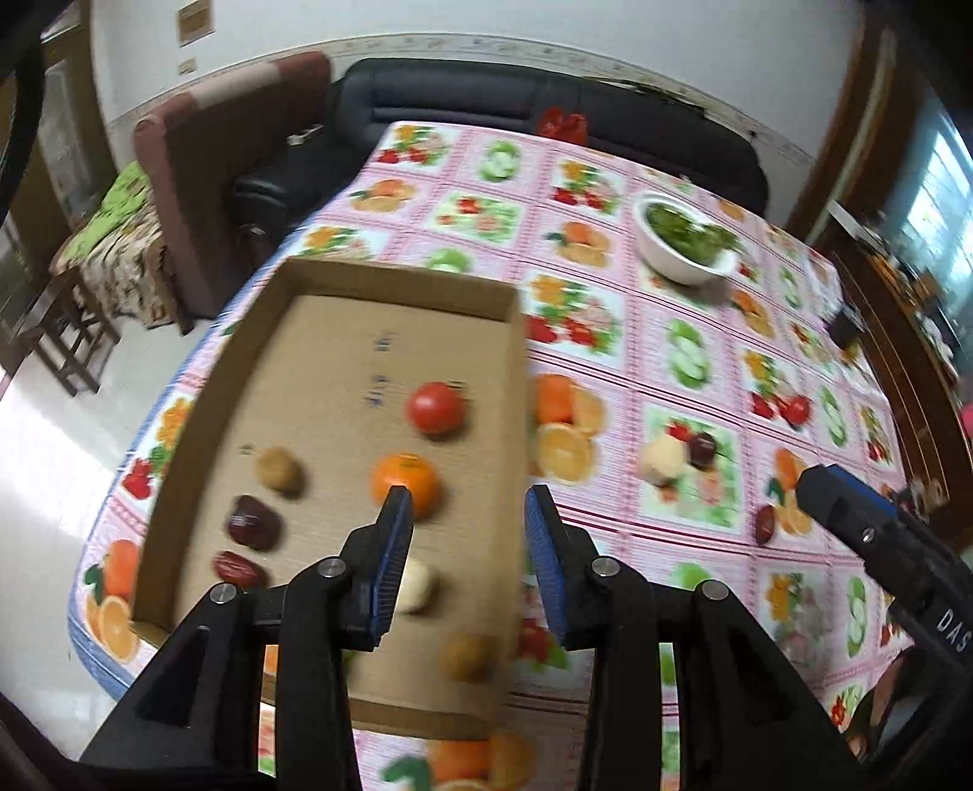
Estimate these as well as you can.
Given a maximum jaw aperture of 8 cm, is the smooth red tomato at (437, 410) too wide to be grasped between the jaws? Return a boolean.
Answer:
false
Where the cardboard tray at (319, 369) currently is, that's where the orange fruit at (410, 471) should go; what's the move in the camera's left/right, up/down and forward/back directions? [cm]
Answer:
7.9 cm left, then 6.0 cm up, then 6.6 cm forward
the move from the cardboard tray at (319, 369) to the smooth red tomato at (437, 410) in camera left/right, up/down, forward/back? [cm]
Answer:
9.1 cm right, then 2.8 cm down, then 3.6 cm back
